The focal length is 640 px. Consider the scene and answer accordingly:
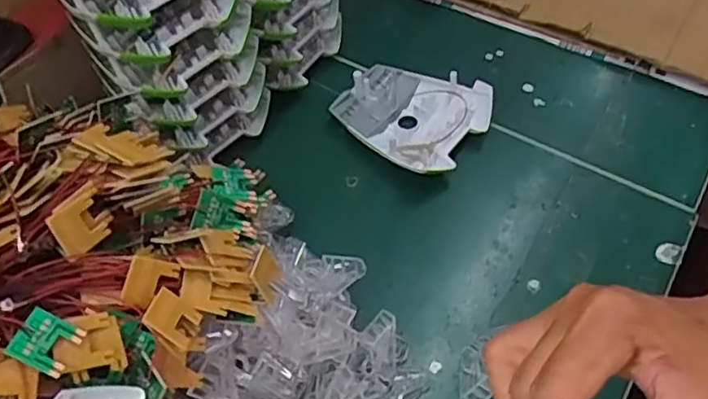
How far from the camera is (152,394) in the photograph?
0.982 feet

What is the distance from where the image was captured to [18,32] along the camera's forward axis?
436mm

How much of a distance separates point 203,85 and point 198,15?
0.053m

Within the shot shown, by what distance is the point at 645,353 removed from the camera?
255 mm

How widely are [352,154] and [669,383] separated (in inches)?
11.54

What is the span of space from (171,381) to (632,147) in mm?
374

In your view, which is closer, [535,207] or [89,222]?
[89,222]

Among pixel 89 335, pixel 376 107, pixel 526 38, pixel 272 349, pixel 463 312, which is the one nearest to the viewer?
pixel 89 335

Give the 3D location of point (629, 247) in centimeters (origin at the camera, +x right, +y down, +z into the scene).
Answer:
(19.0, 3.3, 44.1)

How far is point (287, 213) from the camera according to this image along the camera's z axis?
443 millimetres

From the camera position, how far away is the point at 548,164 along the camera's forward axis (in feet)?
1.607

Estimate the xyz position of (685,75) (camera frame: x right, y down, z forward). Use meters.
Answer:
(0.276, -0.103, 0.530)

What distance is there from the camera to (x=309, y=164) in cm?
49.2

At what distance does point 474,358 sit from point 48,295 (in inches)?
9.43

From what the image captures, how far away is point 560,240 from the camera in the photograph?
0.449 m

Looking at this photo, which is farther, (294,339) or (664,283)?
(664,283)

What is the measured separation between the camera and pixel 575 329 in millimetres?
261

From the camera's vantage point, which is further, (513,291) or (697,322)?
(513,291)

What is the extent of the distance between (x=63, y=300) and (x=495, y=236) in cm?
27.8

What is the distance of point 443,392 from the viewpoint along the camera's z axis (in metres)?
0.383

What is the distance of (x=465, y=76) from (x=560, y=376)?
382 millimetres

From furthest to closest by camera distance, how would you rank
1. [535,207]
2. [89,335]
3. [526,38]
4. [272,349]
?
[526,38] → [535,207] → [272,349] → [89,335]

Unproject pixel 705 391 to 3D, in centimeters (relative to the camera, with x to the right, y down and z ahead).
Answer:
(13.7, 7.5, 24.8)
